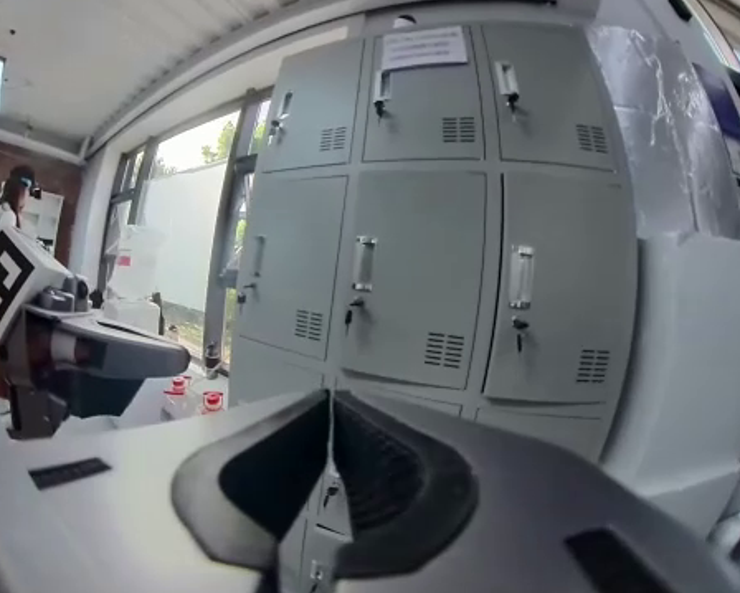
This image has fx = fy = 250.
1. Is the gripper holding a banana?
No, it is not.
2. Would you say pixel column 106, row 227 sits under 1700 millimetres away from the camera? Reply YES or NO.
NO
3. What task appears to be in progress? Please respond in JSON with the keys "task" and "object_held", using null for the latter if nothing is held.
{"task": "positioning an empty gripper in front of a metal cabinet, possibly to open a door", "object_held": null}
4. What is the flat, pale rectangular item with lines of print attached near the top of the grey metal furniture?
A paper notice or label.
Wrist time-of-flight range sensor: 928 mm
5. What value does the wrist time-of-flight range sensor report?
The wrist time-of-flight range sensor reports 928 mm.
